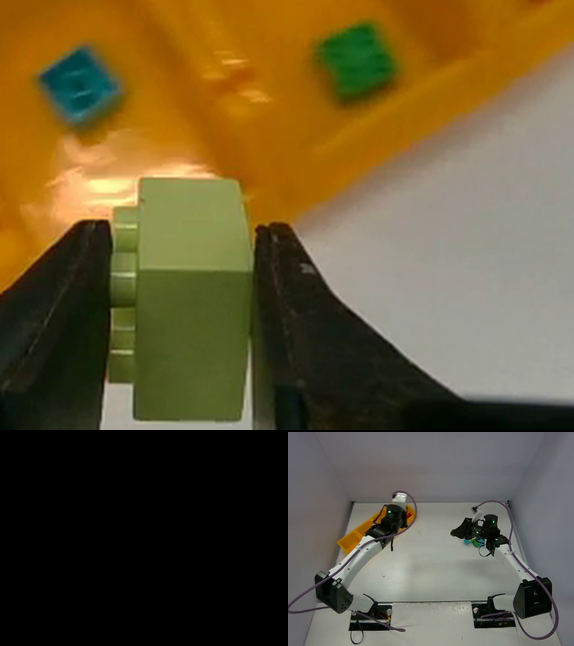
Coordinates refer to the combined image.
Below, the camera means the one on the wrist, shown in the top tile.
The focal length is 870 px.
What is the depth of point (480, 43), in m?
0.39
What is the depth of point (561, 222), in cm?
42.5
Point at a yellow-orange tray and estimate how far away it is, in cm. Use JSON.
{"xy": [366, 131], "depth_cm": 39.3}
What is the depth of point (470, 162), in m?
0.43
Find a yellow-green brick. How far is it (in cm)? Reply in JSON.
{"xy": [189, 267], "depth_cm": 13.5}
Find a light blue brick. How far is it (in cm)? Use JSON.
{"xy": [78, 85], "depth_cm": 43.3}
